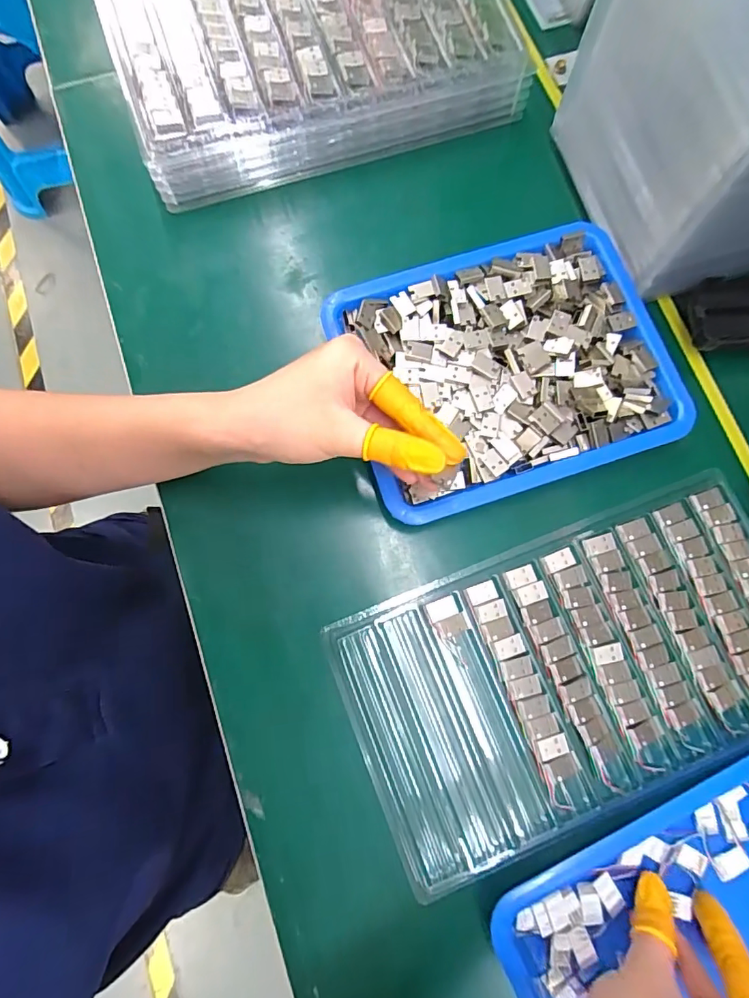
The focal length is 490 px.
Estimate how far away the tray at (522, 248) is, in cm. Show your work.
Edges: (372, 475), (680, 374)
Physical size: about 22.6 cm
Apparent size = sqrt((680 - 372)^2 + (475 - 374)^2) = 324 px
Distance = focal length * physical size / apparent size = 490 * 22.6 / 324 = 34.2 cm
